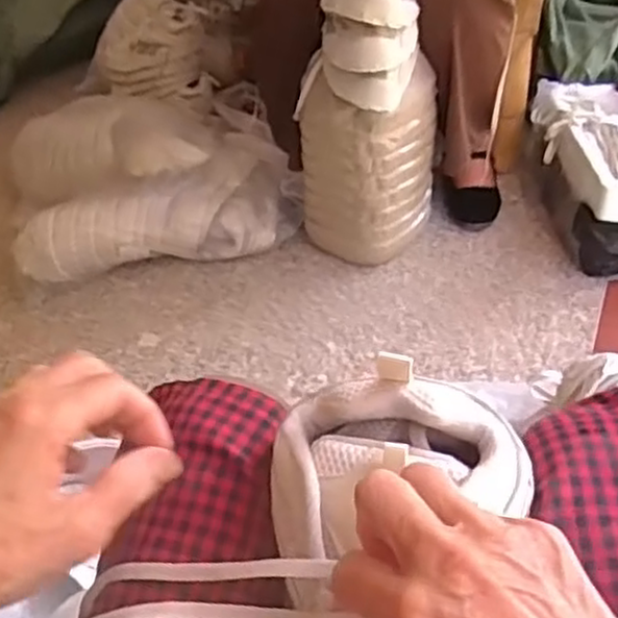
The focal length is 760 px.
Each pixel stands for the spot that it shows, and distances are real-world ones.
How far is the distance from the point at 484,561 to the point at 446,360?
841mm

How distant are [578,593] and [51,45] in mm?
1871

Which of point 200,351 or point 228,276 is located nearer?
point 200,351

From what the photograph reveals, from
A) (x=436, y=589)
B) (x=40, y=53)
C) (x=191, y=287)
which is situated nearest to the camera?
(x=436, y=589)

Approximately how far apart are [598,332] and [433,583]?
927 millimetres

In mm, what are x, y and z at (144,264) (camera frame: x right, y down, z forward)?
(-289, -78, 1331)

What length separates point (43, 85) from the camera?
1865 millimetres

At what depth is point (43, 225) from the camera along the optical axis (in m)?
1.199

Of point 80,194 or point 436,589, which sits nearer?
point 436,589

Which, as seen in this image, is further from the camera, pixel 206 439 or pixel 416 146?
pixel 416 146

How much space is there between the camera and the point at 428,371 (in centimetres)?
107.6

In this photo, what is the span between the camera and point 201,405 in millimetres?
416

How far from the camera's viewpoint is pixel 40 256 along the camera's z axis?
121.4 centimetres

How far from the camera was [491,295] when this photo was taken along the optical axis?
3.874 feet

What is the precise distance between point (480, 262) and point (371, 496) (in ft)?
3.265

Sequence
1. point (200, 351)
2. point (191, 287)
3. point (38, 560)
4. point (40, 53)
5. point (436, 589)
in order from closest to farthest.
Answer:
point (436, 589) < point (38, 560) < point (200, 351) < point (191, 287) < point (40, 53)

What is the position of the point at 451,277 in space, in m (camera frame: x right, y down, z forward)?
(0.226, -0.049, 1.220)

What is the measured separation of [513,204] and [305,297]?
41.8 cm

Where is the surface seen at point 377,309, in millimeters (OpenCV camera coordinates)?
(105, 1, 1177)

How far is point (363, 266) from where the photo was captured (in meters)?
1.265

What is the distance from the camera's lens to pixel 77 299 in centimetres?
124.8

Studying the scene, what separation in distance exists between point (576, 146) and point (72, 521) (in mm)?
1090

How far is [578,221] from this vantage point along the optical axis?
1166 mm
